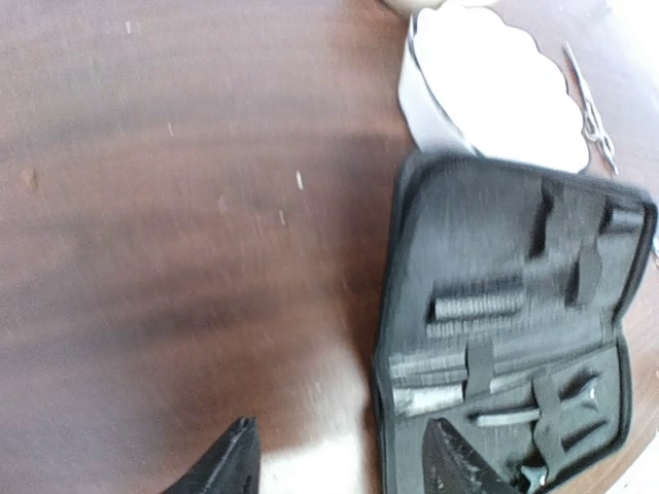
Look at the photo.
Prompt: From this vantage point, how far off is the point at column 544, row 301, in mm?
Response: 173 mm.

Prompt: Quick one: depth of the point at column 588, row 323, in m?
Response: 0.196 m.

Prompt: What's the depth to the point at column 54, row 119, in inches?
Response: 5.3 in.

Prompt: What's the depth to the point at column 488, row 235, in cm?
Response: 14.1 cm.

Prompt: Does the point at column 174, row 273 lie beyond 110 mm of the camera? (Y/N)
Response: Y.

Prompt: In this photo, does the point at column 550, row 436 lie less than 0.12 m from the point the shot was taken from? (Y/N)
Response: N.

